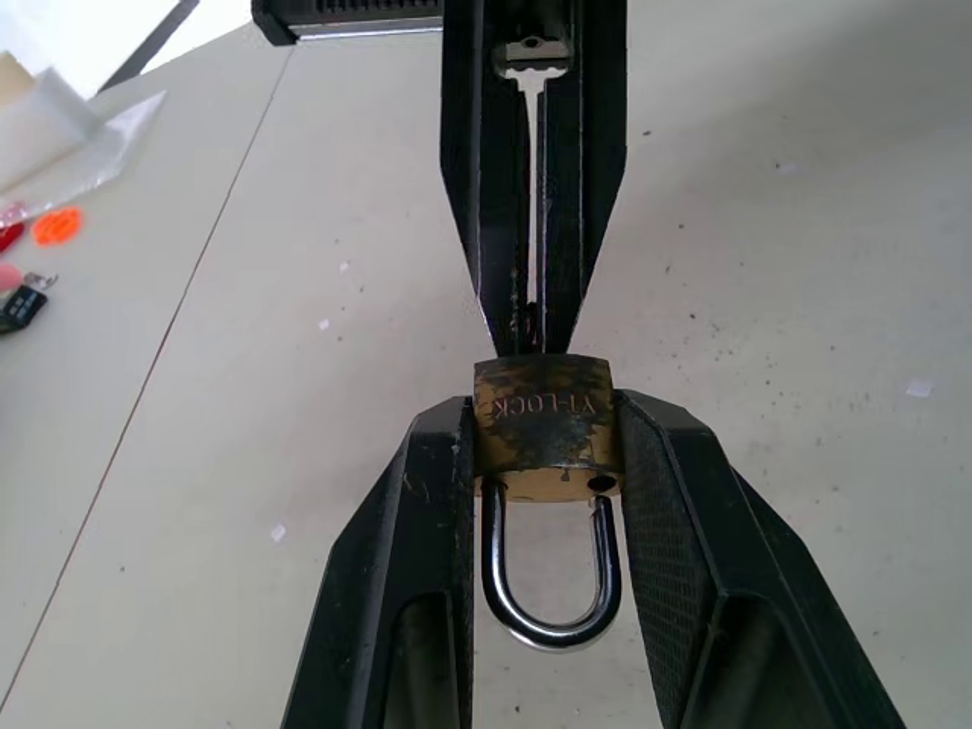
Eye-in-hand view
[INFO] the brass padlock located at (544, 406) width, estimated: 2.1 cm.
